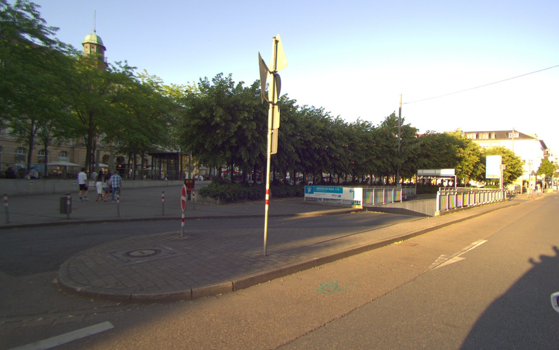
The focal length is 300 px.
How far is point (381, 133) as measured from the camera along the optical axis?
31.9 meters

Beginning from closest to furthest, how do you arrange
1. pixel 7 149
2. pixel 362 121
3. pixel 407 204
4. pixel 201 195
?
1. pixel 201 195
2. pixel 407 204
3. pixel 362 121
4. pixel 7 149

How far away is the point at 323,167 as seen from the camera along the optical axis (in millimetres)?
25640

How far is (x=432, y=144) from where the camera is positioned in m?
36.4

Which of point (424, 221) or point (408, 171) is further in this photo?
point (408, 171)

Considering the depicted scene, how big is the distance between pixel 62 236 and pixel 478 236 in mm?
11673

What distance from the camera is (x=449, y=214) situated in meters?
13.3

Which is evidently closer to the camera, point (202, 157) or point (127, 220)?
point (127, 220)

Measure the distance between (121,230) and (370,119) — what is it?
94.2 feet

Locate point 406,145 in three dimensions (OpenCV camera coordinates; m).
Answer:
(13.91, -3.09, 32.42)

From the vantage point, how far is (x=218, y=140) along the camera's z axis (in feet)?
51.4

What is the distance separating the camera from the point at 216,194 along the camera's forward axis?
15962mm

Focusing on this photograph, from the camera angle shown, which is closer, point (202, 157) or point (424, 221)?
point (424, 221)

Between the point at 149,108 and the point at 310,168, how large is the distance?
2169cm

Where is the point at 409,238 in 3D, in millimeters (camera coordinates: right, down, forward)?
(3737, 1757, 8495)

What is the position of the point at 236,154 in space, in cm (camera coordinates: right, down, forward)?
(-241, -109, 1671)

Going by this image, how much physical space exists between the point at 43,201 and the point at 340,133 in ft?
73.1

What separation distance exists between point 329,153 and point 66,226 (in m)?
21.0

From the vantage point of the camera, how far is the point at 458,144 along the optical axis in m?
38.9

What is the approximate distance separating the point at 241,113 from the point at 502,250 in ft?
41.5

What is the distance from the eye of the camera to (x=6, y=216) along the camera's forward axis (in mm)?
9559

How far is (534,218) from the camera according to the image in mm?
13082

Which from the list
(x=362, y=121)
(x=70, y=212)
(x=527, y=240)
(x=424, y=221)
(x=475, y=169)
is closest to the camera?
(x=527, y=240)
